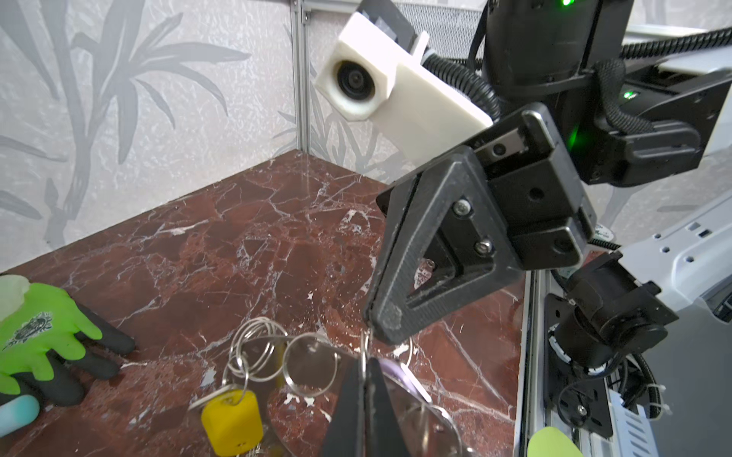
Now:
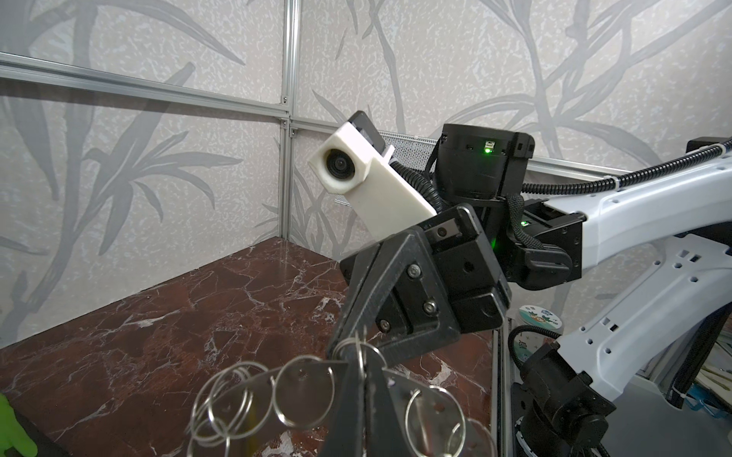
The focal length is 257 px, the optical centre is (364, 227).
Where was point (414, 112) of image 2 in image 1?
out of view
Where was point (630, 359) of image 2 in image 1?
[718, 268]
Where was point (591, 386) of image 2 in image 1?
[658, 296]
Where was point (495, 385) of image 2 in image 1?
[527, 296]
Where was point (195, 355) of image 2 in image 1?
[229, 261]
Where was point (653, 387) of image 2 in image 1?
[701, 302]
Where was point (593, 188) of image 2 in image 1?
moved
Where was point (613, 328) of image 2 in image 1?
[703, 234]
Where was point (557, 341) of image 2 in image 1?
[619, 250]
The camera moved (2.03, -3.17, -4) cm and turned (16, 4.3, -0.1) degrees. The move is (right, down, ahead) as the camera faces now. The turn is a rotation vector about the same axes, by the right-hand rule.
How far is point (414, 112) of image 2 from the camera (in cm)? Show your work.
Same point in image 1: out of view, so can't triangulate
Depth by eye ≈ 65.4 cm
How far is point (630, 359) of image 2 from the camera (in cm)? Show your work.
Same point in image 1: (718, 268)
Lens distortion: small, but non-square pixels can throw off triangulation
Depth by eye ≈ 29.1 cm
